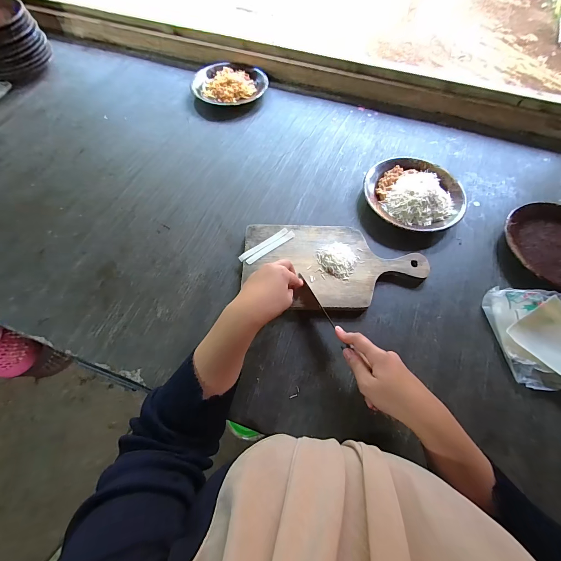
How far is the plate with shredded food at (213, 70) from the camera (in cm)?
73.9
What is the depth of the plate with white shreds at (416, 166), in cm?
56.2
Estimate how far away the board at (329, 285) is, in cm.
49.0
